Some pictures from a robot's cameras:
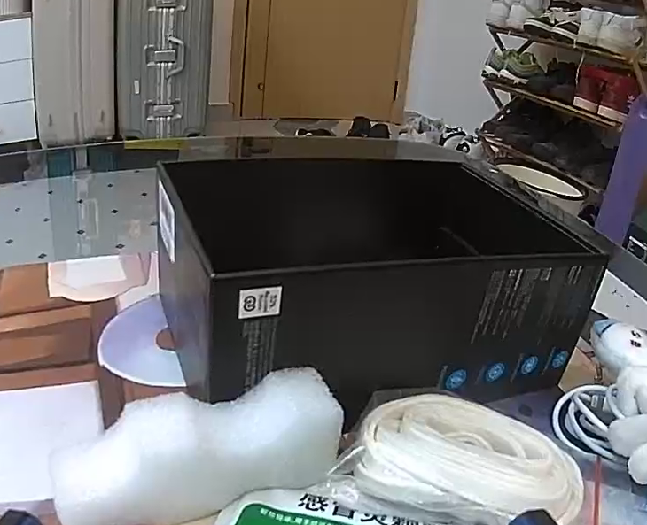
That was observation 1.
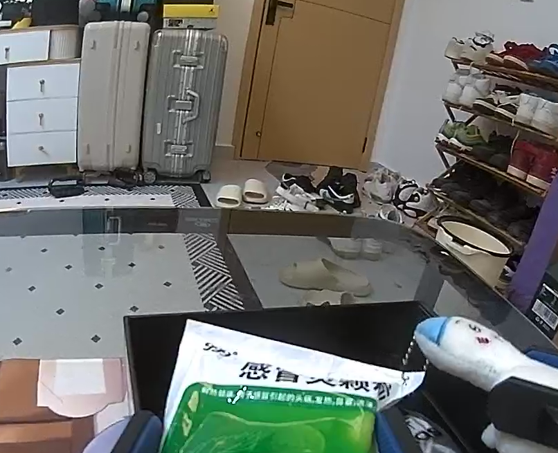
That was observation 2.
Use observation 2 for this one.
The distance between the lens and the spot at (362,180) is 258.7 cm.
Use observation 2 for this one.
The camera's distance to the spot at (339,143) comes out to 275.0 cm.
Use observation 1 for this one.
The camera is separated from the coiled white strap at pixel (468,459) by 16.9 cm.
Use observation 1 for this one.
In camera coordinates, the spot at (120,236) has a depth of 34.9 cm.
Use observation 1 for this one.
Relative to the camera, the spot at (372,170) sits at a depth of 29.4 cm.
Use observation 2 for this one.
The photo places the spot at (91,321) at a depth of 29.7 cm.
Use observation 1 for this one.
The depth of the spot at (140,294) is 27.8 cm.
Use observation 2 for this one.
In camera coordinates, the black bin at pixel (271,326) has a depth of 21.3 cm.
